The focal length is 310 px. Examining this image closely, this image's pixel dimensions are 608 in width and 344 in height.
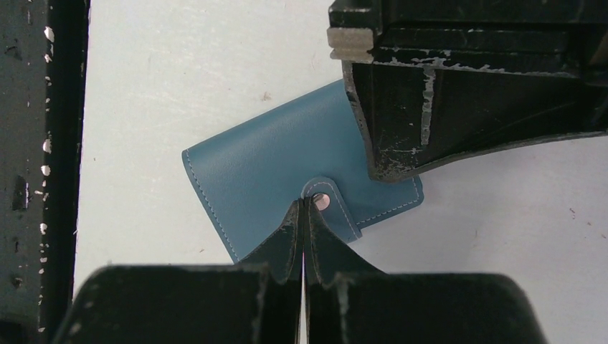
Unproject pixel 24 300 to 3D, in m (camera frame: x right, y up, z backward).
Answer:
(-0.162, -0.074, -0.176)

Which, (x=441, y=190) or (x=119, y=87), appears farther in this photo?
(x=441, y=190)

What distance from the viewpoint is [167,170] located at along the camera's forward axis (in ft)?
0.54

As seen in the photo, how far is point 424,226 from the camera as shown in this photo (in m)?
0.18

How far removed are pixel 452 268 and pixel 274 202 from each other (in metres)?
0.12

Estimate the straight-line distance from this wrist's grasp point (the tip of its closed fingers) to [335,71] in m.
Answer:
0.07

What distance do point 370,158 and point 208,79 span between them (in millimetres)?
89

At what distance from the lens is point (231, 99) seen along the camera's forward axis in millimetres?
157

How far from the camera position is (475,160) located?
0.575 feet

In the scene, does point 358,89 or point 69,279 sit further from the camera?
point 69,279

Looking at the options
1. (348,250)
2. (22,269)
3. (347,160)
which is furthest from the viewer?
(22,269)

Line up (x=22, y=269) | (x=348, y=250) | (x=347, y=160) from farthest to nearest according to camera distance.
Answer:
(x=22, y=269)
(x=347, y=160)
(x=348, y=250)

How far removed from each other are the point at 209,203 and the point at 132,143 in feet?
0.18

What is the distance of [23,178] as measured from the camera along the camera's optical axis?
0.16 m

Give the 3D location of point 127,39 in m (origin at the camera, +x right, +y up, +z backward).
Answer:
(-0.086, 0.064, -0.146)

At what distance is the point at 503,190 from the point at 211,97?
0.17 m

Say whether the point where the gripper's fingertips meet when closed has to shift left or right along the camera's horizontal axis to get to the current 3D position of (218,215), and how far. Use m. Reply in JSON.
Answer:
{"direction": "left", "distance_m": 0.042}

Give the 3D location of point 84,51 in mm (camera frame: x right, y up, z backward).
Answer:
(-107, 58, -147)

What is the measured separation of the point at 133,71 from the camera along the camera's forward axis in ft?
0.49

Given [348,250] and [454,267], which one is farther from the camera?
[454,267]

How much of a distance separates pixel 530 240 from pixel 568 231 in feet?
0.08

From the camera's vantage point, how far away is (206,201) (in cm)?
14.9

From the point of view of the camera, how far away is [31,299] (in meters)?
0.18

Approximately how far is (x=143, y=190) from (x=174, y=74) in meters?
0.06

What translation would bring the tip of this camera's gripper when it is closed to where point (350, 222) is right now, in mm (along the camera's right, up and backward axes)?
(23, -8, -5)

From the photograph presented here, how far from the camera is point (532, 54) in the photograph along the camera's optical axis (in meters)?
0.06

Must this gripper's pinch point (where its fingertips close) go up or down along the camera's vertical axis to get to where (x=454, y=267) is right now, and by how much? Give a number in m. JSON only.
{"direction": "down", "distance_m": 0.044}
